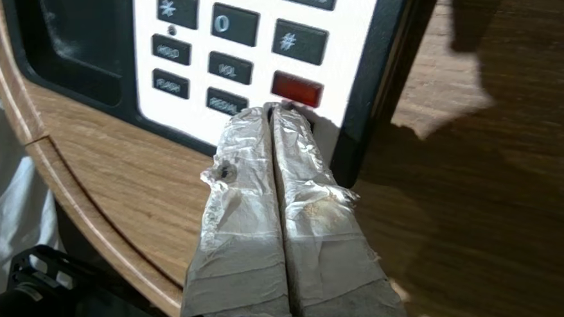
<question>Please determine whether point column 469, row 217 is closer to the camera than the red key at column 296, row 88. Yes or no?</question>
<answer>No</answer>
<question>Please determine whether the empty cradle at column 66, row 20 is closer to the camera than the white keypad at column 244, row 22. Yes or no?</question>
<answer>No</answer>
<question>Please determine whether point column 66, row 284 is closer to the camera than point column 233, row 101. Yes or no?</question>
<answer>No</answer>
<question>From the camera, how far is point column 281, row 43? Round it.</question>
<answer>11 centimetres</answer>
<question>Report the depth value at point column 338, row 56. Round it.</question>
<answer>11 centimetres</answer>
<question>Estimate how far the empty cradle at column 66, row 20 lies from point column 469, row 217 in the physical scene. Round it.</question>
<answer>16 centimetres</answer>
<question>Tell me the distance from the camera to point column 481, row 8. Round it.</question>
<answer>12 centimetres</answer>
